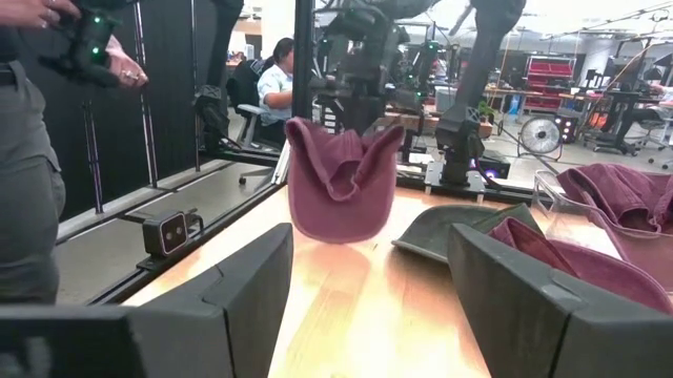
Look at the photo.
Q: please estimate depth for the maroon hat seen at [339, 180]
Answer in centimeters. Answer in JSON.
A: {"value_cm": 37.3}
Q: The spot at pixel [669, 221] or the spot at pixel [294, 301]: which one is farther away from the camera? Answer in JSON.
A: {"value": "spot at pixel [669, 221]"}
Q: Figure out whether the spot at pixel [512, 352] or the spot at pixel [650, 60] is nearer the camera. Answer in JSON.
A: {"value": "spot at pixel [512, 352]"}
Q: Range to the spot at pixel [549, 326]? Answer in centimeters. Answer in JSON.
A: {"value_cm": 6.1}
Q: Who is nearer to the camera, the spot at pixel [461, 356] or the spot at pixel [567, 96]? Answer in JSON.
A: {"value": "spot at pixel [461, 356]"}
